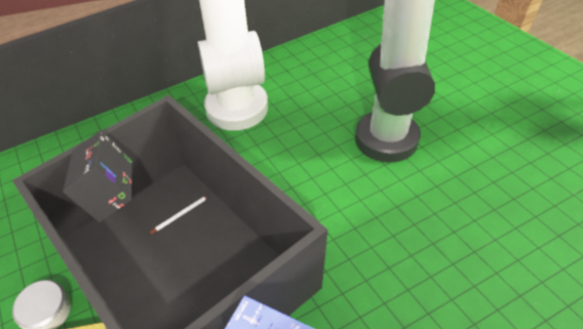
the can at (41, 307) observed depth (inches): 26.6
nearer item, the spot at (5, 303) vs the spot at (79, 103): spot at (5, 303)
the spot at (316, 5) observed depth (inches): 47.4
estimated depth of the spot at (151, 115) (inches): 31.5
